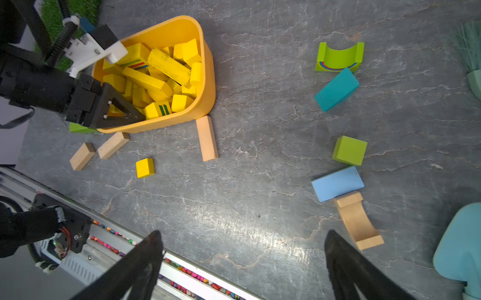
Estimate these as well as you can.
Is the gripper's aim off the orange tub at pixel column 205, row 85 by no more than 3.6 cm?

no

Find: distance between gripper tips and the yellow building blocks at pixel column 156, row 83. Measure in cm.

about 29.8 cm

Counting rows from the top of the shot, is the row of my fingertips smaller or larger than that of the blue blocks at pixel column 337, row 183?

larger

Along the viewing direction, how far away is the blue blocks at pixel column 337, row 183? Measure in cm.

about 23.4 cm

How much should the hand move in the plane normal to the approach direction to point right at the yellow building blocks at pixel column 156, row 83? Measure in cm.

left 15.4 cm; up 4.7 cm

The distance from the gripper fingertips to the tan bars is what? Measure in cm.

about 22.2 cm

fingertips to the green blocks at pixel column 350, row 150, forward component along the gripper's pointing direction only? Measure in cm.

about 13.5 cm

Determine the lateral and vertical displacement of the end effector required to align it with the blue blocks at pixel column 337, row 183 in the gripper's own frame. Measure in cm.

right 13.2 cm; down 6.0 cm

